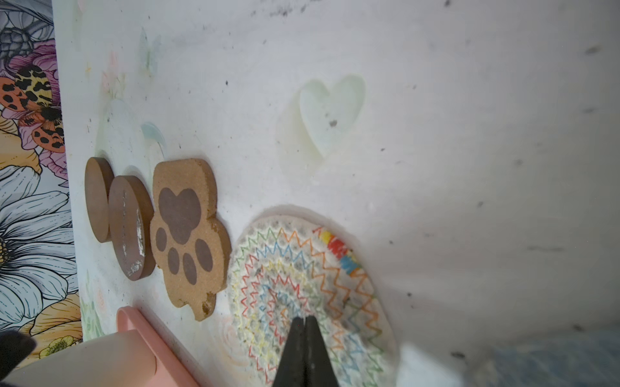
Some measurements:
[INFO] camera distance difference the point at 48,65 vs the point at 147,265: 21.8 cm
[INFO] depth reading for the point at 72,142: 38.7 cm
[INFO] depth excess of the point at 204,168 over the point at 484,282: 8.1 cm
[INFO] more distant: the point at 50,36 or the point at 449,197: the point at 50,36
